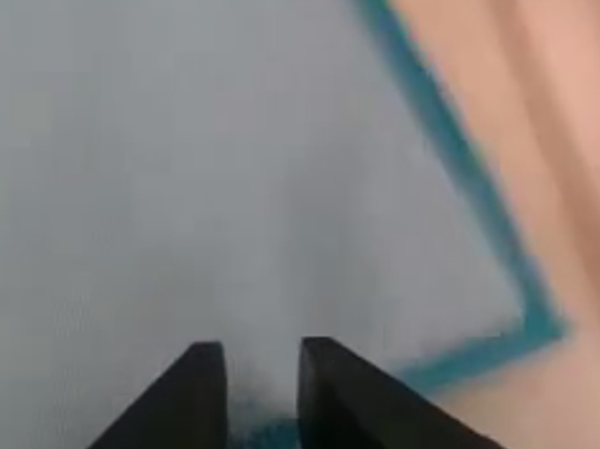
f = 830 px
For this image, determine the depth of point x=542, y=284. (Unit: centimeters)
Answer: roughly 15.3 centimeters
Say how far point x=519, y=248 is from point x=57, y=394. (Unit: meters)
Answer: roughly 0.087 meters
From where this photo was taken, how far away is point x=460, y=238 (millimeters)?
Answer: roughly 150 millimeters
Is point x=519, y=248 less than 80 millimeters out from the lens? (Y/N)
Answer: N
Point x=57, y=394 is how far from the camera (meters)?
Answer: roughly 0.109 meters
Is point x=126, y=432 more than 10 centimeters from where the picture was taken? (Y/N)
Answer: N
